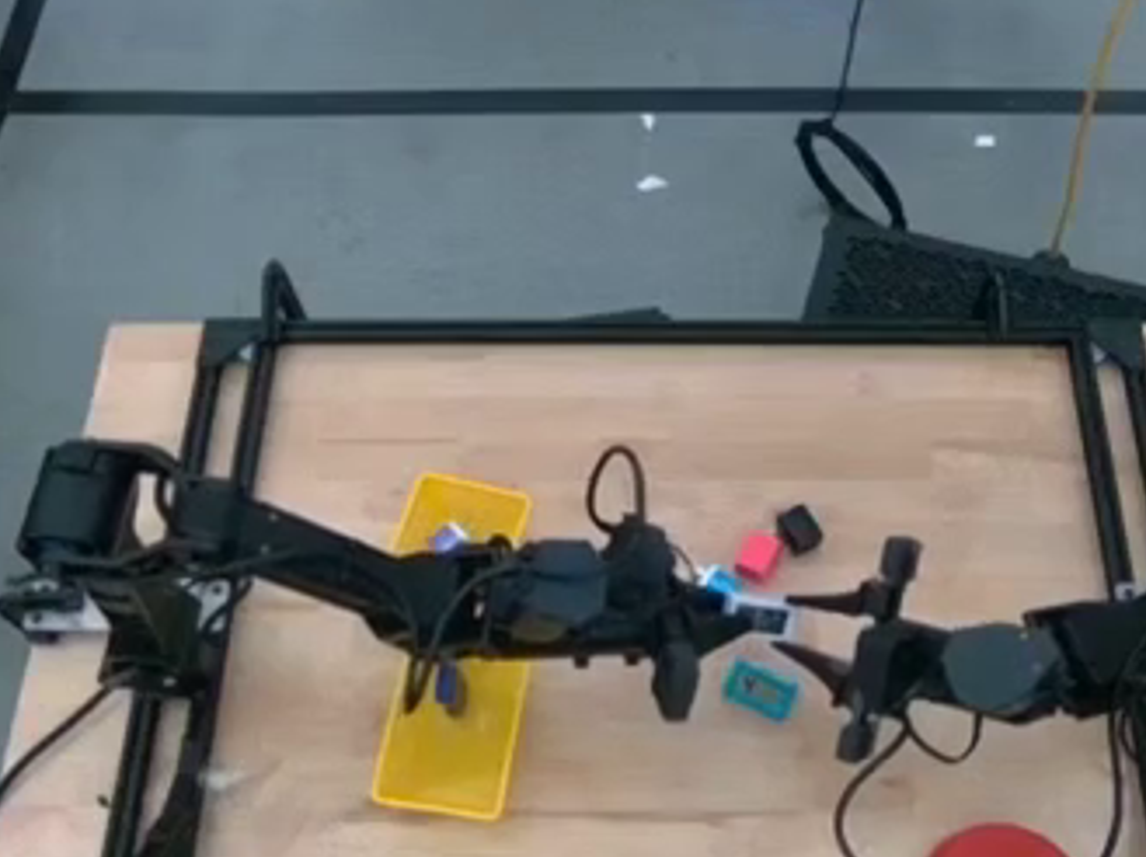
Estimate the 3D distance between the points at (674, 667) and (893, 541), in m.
0.196
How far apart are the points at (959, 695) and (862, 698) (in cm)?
7.4
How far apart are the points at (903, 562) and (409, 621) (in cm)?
37.1
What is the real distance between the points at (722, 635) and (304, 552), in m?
0.334
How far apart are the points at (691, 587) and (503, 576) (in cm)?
20.0
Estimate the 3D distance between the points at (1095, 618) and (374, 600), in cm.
51.7
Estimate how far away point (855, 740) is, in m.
0.851
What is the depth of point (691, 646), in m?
0.819
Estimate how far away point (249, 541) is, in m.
0.702
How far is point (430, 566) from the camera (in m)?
0.803
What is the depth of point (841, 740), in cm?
85.5
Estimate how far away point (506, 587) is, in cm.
75.9
